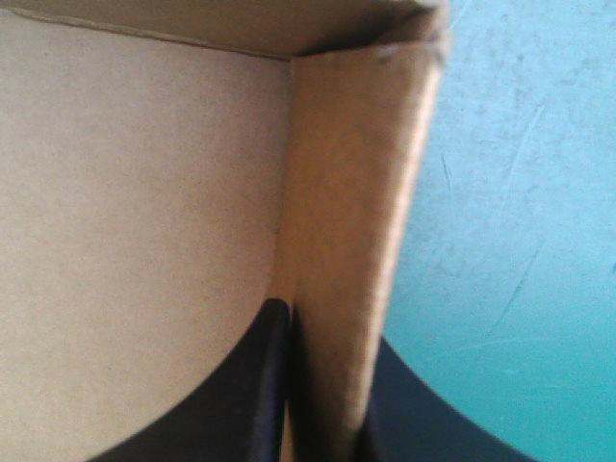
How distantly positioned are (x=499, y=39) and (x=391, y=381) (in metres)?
0.119

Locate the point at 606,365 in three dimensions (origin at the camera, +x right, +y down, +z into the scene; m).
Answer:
(0.117, 0.061, 0.186)

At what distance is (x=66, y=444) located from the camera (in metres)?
0.185

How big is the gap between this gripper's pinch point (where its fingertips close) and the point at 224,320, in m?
0.061

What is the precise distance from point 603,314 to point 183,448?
6.87 inches

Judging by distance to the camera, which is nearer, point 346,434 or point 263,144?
point 346,434

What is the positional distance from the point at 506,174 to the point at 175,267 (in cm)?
12.0

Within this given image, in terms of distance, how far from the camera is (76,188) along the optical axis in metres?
0.159

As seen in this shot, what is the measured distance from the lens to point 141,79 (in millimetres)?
151

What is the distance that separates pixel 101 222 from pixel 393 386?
0.120 meters

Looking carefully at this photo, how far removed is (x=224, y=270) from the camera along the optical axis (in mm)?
169

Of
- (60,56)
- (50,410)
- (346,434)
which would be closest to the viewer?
(346,434)

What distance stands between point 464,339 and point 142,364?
12.1 centimetres

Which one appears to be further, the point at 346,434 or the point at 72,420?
the point at 72,420

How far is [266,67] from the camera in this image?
0.496 ft

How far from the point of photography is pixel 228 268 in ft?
0.554

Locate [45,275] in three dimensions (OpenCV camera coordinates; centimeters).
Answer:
(-9.1, 2.3, 16.7)

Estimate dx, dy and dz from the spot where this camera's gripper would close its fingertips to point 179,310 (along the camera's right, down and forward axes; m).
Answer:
(-0.047, 0.005, 0.050)

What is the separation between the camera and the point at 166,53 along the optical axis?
0.490ft

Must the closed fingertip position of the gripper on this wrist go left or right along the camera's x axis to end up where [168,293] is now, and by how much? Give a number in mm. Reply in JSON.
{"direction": "left", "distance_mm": 51}

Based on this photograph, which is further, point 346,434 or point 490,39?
point 490,39

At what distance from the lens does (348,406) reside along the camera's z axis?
0.076 metres

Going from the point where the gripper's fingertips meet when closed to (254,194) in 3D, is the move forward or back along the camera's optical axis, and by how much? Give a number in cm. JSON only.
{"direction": "forward", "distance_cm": 4.0}

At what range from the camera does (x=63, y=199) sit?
0.160 metres

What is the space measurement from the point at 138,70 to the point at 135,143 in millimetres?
23

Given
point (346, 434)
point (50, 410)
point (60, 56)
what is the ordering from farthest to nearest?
point (50, 410) > point (60, 56) > point (346, 434)

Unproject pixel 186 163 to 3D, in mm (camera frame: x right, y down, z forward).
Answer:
(-40, -15, 159)
